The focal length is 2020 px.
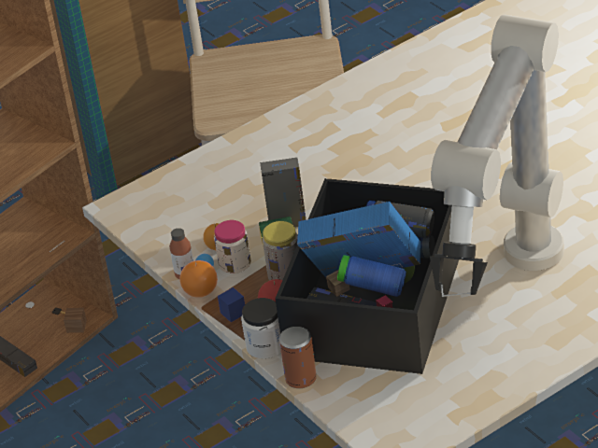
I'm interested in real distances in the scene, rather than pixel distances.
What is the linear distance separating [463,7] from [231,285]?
257.8 centimetres

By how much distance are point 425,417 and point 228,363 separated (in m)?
1.540

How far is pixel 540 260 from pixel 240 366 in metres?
1.391

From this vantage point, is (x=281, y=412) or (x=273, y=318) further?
(x=281, y=412)

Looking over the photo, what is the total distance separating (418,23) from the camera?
265.39 inches

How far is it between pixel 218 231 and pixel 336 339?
43.1cm

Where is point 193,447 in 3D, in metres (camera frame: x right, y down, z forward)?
(-0.277, 0.589, 5.325)

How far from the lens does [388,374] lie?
4195 mm

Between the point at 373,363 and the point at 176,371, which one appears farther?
the point at 176,371

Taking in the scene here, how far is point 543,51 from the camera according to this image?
4.026m

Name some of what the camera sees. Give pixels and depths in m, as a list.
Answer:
- box (359, 238): 4.212 m

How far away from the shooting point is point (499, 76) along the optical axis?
158.19 inches

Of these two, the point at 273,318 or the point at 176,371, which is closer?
the point at 273,318

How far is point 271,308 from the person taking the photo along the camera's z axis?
4229 millimetres

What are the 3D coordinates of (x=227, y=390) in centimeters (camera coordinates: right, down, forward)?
(-19.4, 45.2, 547.8)

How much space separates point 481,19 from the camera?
16.945 ft

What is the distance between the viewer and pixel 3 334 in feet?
18.782

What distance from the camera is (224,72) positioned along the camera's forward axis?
5.834m
